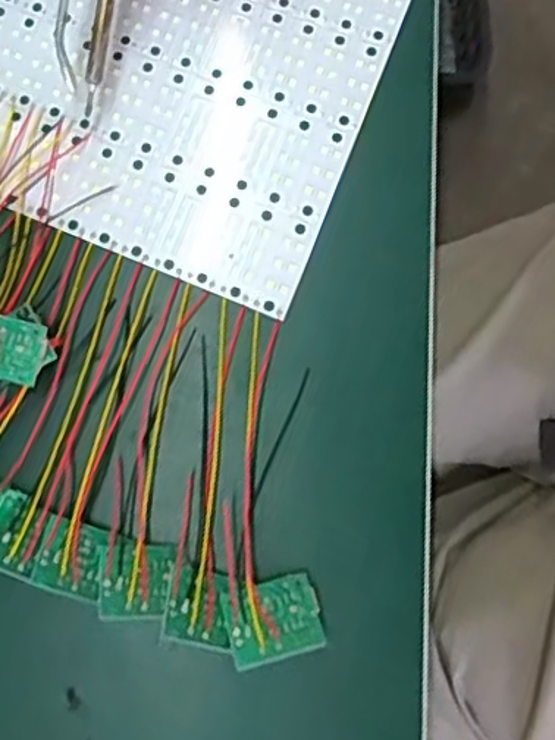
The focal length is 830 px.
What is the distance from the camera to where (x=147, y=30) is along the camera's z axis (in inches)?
14.59

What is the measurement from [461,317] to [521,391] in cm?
5.1

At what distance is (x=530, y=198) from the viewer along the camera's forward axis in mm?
1080

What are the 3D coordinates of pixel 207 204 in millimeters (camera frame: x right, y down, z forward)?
(-32, -75, 367)

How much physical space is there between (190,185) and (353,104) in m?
0.084

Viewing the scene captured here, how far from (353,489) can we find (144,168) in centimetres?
17.8

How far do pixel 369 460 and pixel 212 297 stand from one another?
4.50 inches

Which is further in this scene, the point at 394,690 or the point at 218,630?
the point at 394,690

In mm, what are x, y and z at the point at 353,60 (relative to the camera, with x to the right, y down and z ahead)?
(36, -144, 369)

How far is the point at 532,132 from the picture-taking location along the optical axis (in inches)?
43.26

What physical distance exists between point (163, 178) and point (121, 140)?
1.09 inches

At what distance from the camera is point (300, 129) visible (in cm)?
36.8

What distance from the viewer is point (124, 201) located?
1.203ft

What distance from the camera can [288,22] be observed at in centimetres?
37.1

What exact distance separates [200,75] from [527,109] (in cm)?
85.2

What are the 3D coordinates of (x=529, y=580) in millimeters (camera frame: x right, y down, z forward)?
(133, 105, 494)

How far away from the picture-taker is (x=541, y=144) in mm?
1097

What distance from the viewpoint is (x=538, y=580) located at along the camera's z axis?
0.492m

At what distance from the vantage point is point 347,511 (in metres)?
0.411
